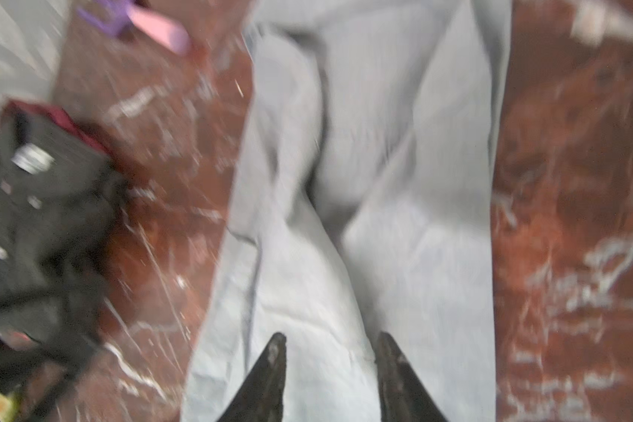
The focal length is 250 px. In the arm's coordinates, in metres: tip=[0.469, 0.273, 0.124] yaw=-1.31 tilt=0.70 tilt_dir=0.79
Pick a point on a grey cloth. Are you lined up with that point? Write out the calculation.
Grey cloth: at (355, 252)
Spot straight below the gripper: (380, 286)
Offset right in the image ~ -0.015 m
Offset up in the image ~ 0.025 m
Image right, in the arm's axes = (cos(yaw), sin(yaw)) = (cos(-1.31), sin(-1.31)) = (0.258, -0.966)
Image up, in the arm's axes = (-sin(yaw), cos(yaw)) = (0.966, 0.258)
Move = offset right * image right + offset up * image up = -0.015 * (0.258, -0.966) + 0.025 * (0.966, 0.258) = (0.020, 0.021) m
New position = tip + move = (0.469, 0.273) + (0.020, 0.021) = (0.489, 0.294) m
Distance to move = sqrt(0.020**2 + 0.021**2) = 0.029 m
Lined up (within 0.02 m)? 0.029 >= 0.02, so no
